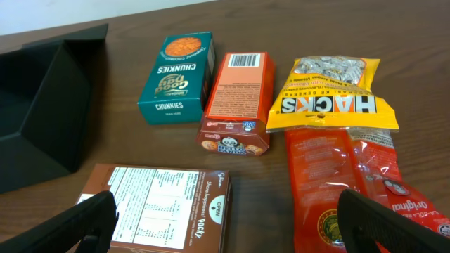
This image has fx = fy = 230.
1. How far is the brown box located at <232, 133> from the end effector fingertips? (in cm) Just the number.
14.1
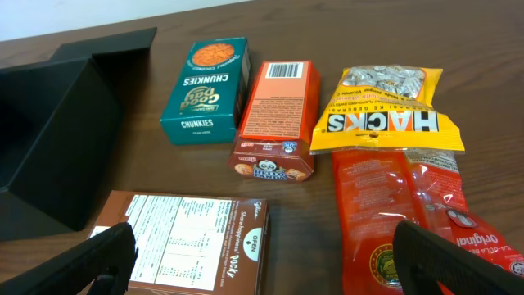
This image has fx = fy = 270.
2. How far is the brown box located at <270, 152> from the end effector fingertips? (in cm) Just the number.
14.2
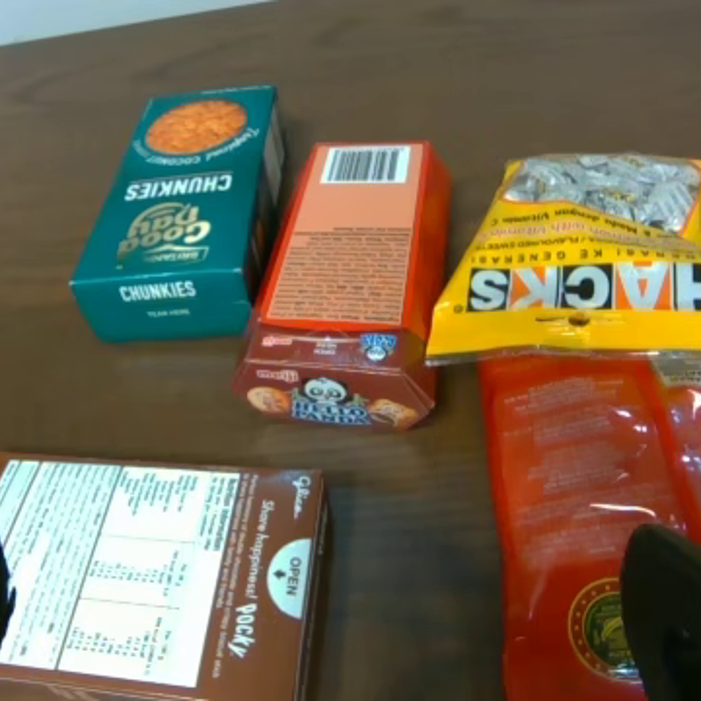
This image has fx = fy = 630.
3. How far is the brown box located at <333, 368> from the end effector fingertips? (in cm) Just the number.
14.1
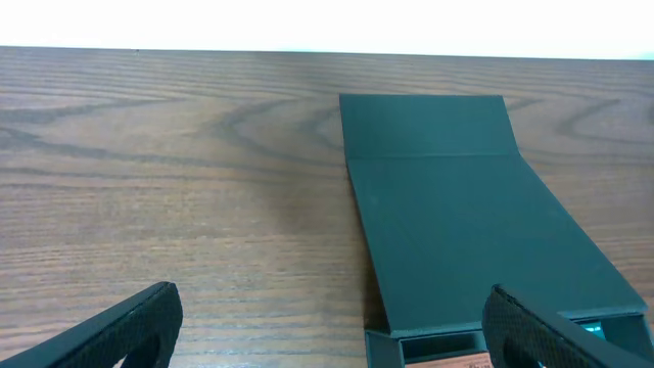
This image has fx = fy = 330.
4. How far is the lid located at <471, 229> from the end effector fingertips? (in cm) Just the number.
22.8
